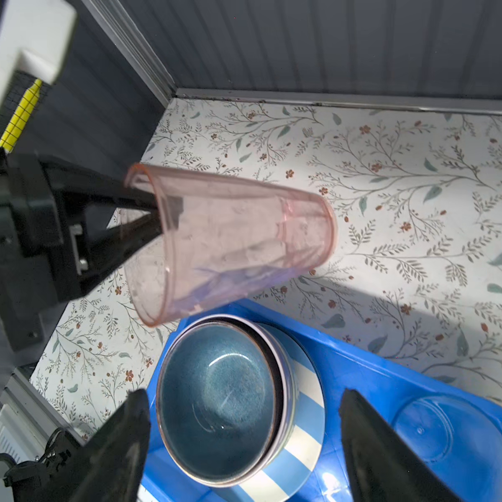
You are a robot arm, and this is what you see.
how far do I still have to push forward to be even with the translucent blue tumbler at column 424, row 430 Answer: About 13.9 centimetres
